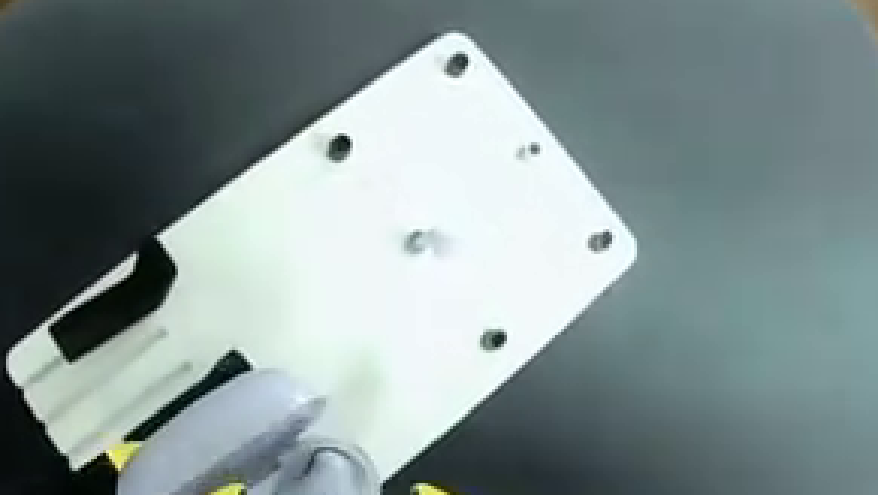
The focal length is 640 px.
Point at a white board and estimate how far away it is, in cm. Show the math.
Position in the image: (396, 273)
Edge pixels: (231, 185), (424, 448)
Size in pixels = √((424 − 231)² + (448 − 185)²) = 326 px
Actual size ≈ 15.8 cm
Depth = focal length × actual size ÷ size in pixels = 640 × 15.8 ÷ 326 = 31.0 cm
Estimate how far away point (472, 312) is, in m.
0.31
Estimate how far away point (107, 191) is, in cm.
30.9
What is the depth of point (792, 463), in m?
0.32
